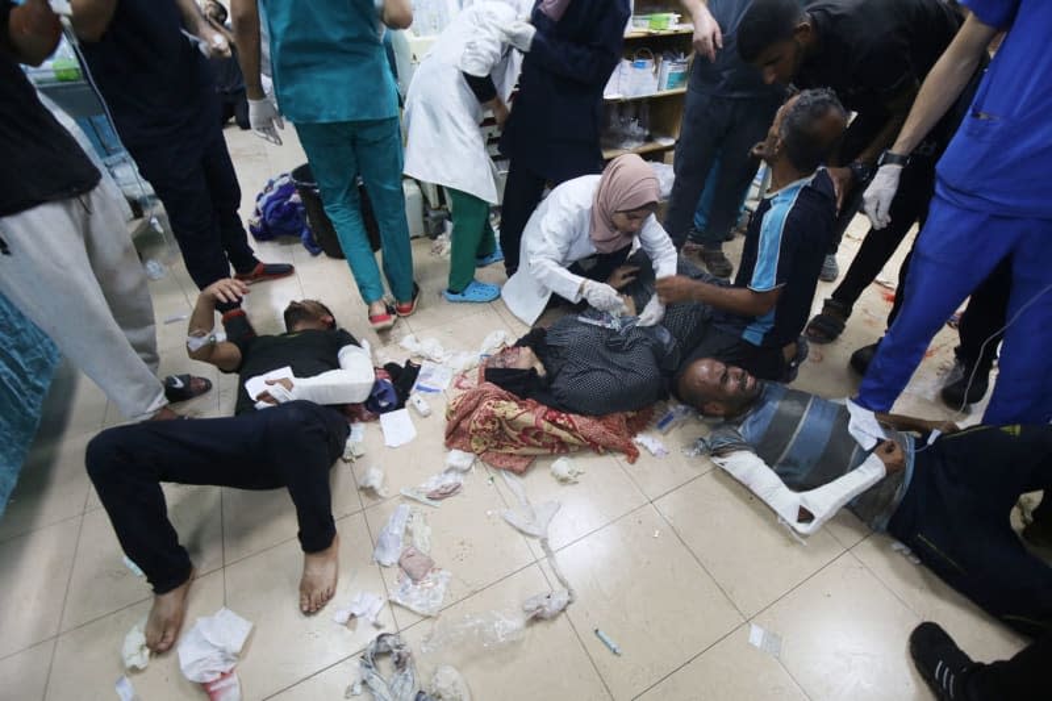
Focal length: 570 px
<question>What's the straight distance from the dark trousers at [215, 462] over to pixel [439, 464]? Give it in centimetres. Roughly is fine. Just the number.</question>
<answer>58</answer>
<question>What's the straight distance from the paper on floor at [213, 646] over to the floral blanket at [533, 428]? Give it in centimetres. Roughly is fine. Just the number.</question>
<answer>90</answer>
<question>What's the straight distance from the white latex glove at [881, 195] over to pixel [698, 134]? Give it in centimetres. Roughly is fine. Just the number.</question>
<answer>89</answer>
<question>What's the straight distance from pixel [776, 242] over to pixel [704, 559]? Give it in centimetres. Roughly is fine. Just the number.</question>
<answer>83</answer>
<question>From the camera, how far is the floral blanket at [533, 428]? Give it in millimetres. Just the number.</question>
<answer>1613</answer>
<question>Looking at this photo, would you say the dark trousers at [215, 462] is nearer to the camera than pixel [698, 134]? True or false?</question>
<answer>True</answer>
